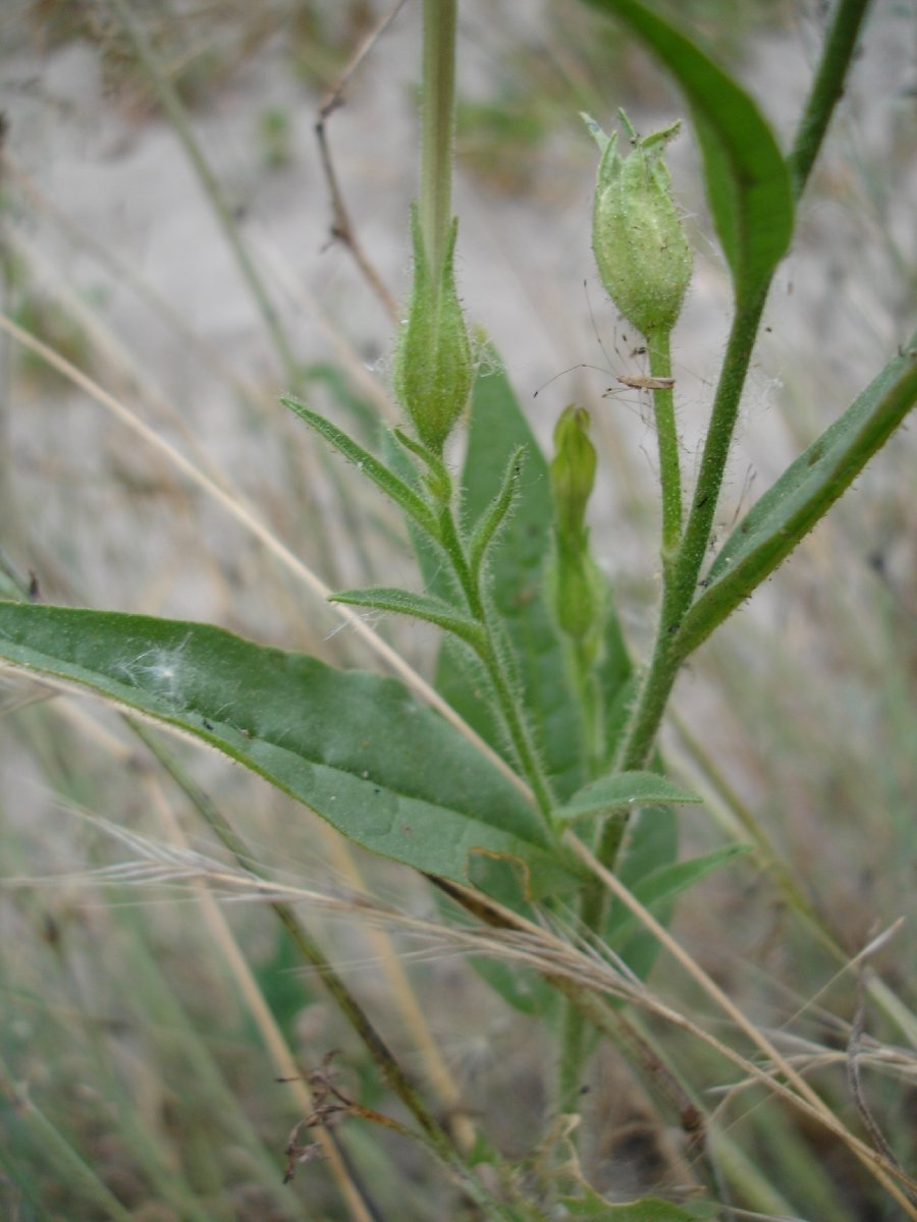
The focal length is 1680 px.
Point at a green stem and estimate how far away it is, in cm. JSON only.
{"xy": [666, 444], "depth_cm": 13.0}
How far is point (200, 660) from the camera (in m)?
0.141
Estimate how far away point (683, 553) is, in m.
0.132
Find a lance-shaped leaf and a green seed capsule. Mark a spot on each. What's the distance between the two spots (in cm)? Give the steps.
Lance-shaped leaf: at (513, 582), depth: about 16.9 cm
Green seed capsule: at (434, 347), depth: about 13.0 cm
Gap across the image: about 1.9 cm
Depth gap = 16.9 - 13.0 = 3.9 cm
Distance = sqrt(gap across the image^2 + depth gap^2) = sqrt(1.9^2 + 3.9^2) = 4.3 cm
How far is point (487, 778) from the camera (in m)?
0.150
